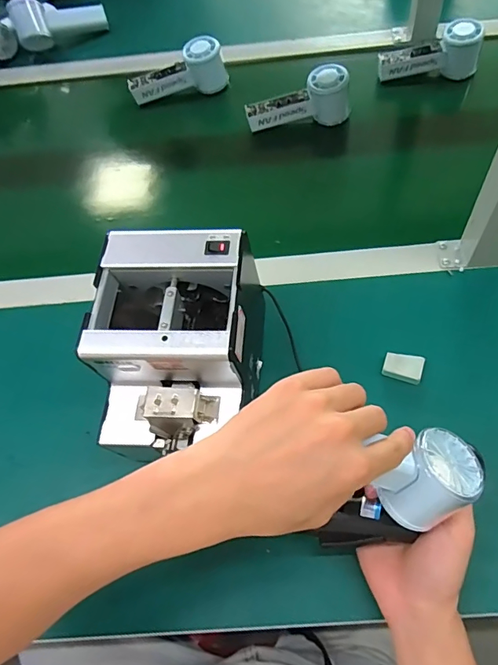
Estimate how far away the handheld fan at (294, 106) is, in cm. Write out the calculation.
Edge pixels: (244, 106), (349, 98)
True size ≈ 15.1 cm
Size in pixels = √((349 − 244)² + (106 − 98)²) = 105 px
Focal length ≈ 450 px
Distance = focal length × true size ÷ size in pixels = 450 × 15.1 ÷ 105 = 64.7 cm
